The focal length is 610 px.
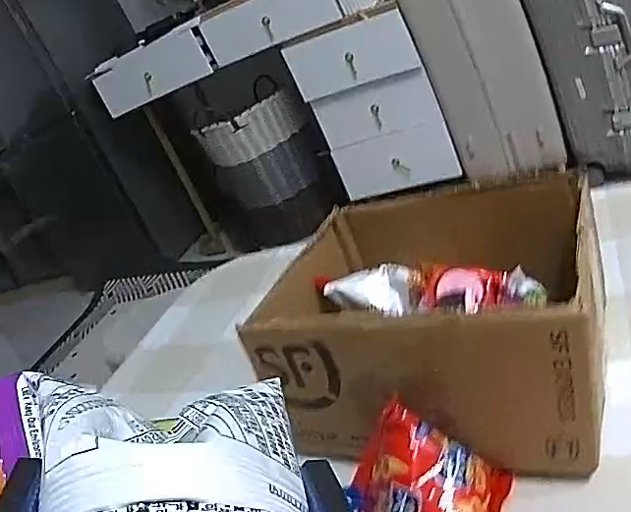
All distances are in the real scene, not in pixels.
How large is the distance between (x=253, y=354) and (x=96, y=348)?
6.570ft

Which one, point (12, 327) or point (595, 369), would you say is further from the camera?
point (12, 327)

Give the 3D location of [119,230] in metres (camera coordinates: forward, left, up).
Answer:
(2.509, 0.838, 0.118)

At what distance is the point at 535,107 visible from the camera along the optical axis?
1.802m

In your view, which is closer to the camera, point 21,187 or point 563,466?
point 563,466

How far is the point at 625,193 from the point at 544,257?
8.20 inches

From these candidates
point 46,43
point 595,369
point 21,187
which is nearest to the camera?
point 595,369

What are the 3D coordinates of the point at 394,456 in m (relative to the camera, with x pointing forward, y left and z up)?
(0.306, -0.045, -0.103)

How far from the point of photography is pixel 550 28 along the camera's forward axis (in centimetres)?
163.4

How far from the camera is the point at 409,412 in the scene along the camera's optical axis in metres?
0.339

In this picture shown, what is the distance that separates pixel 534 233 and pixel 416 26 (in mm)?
1537

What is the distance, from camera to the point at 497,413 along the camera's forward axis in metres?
0.311

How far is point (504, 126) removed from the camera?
1.871 meters

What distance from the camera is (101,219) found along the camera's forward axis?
2510 millimetres

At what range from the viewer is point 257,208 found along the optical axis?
232.7 cm

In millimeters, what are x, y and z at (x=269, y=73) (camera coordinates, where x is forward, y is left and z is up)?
(2274, 153, 709)

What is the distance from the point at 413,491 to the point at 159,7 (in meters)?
2.627

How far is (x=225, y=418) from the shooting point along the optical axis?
0.113 metres

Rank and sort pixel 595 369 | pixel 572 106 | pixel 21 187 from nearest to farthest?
pixel 595 369 → pixel 572 106 → pixel 21 187

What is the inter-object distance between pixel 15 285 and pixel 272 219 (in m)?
1.620

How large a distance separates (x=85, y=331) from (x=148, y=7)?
148.6 cm

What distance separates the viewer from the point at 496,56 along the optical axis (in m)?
1.755

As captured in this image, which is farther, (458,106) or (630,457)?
(458,106)
